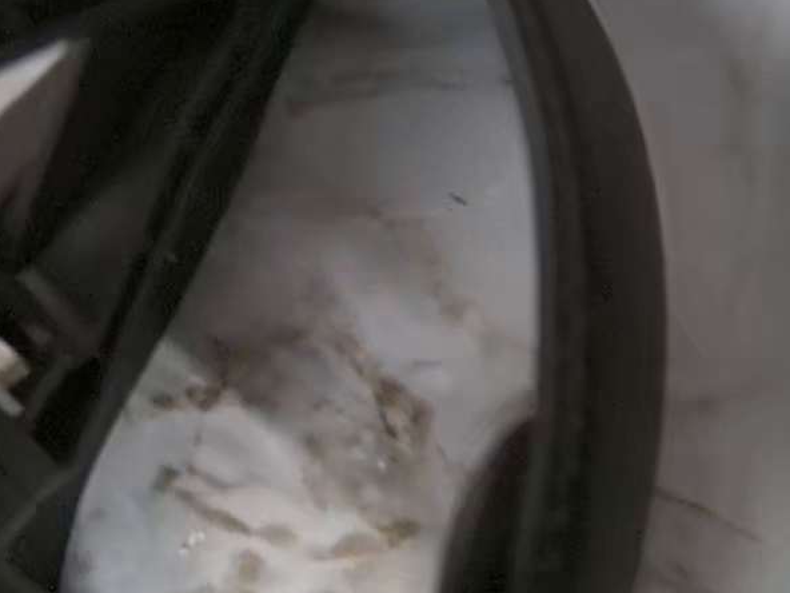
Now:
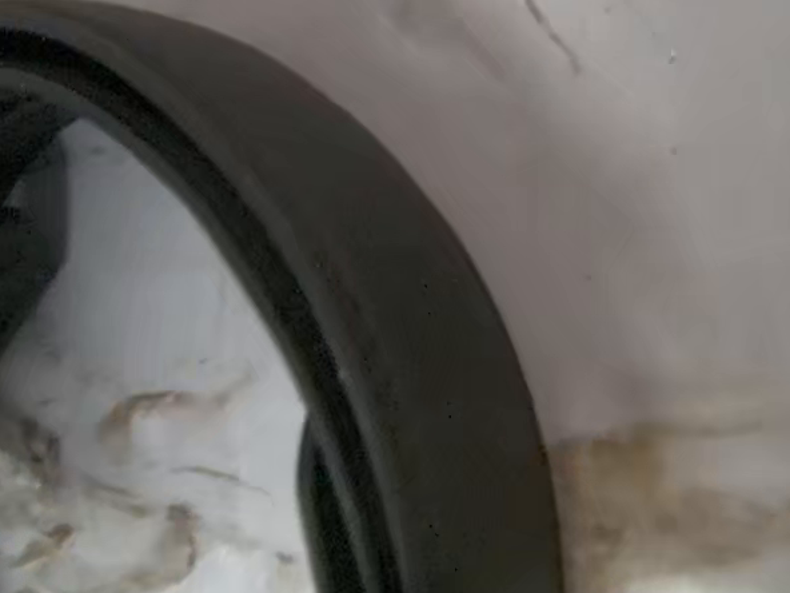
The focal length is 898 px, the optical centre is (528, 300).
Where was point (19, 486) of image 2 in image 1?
[353, 461]
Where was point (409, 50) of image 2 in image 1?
out of view
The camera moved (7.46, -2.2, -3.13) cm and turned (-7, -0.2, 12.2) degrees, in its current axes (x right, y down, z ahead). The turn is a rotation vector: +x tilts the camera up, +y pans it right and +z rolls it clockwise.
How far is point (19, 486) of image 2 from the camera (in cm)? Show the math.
In image 1: (353, 461)
Lens distortion: small, but non-square pixels can throw off triangulation
Depth ≈ 17.2 cm
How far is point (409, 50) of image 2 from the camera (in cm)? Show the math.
In image 1: out of view, so can't triangulate
Depth ≈ 12.6 cm
